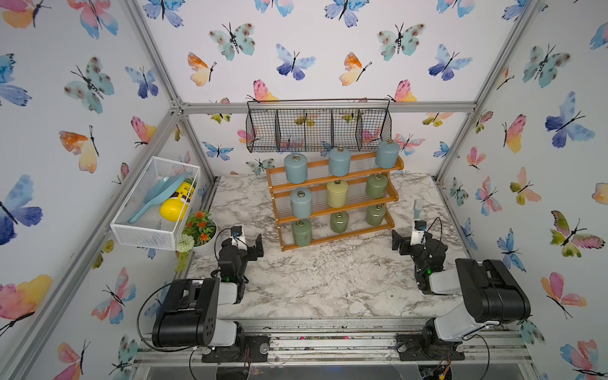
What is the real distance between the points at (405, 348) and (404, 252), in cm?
30.2
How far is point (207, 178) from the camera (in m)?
1.22
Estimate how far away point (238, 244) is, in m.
0.79
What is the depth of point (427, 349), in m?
0.69
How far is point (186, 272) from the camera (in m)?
0.94
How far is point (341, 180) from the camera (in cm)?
88.6
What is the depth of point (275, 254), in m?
0.97
